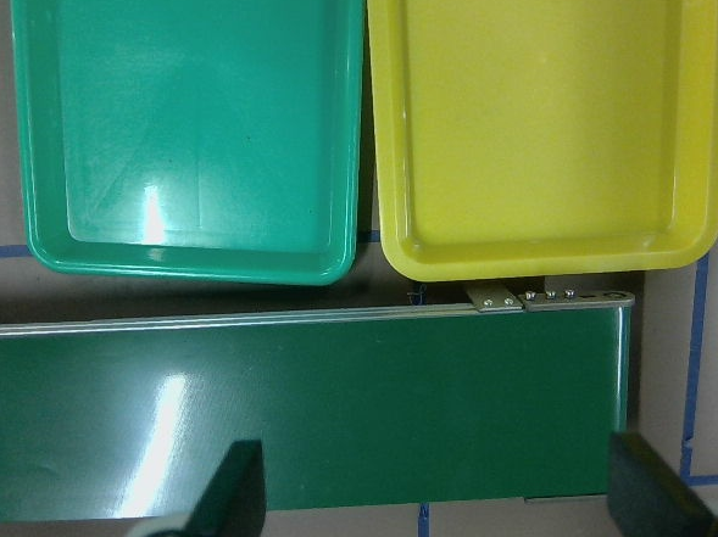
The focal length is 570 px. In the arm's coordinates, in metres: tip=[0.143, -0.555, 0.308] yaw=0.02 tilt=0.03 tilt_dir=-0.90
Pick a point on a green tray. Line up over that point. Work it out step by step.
Green tray: pixel (188, 83)
Spot straight below the gripper: (400, 271)
Error right in the image ≈ -0.159 m
Error up in the image ≈ 0.147 m
Image right, in the arm's axes = (cos(yaw), sin(yaw)) = (cos(0.02), sin(0.02)) = (1.000, 0.020)
Image up, in the arm's axes = (-sin(yaw), cos(yaw)) = (-0.020, 1.000)
Move = error right × image right + error up × image up = -0.159 × (1.000, 0.020) + 0.147 × (-0.020, 1.000) = (-0.162, 0.144) m
Goal = tip + move = (0.143, -0.555) + (-0.162, 0.144) = (-0.019, -0.411) m
Length of the move = √((-0.162)² + 0.144²) = 0.217 m
Already lined up (within 0.02 m)? 0.217 ≥ 0.02, so no
